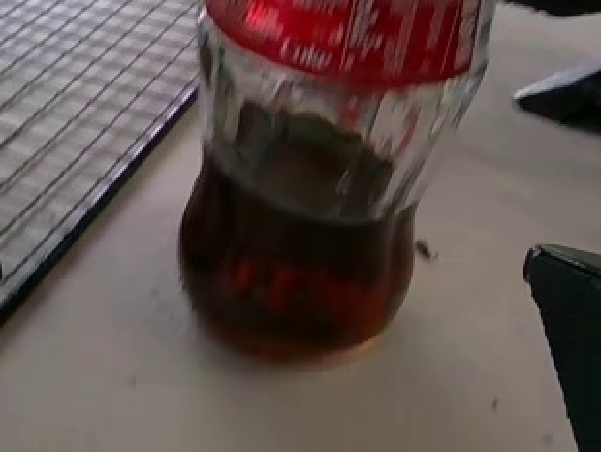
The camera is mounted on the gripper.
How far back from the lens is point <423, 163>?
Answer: About 169 millimeters.
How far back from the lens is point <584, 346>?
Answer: About 92 millimeters.
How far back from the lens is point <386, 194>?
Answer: About 169 millimeters.
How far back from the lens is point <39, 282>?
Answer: About 186 millimeters.
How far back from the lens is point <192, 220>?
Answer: About 186 millimeters.
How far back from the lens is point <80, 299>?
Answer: About 184 millimeters.
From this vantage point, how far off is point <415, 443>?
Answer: About 166 millimeters.
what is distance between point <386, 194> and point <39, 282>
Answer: About 88 millimeters.
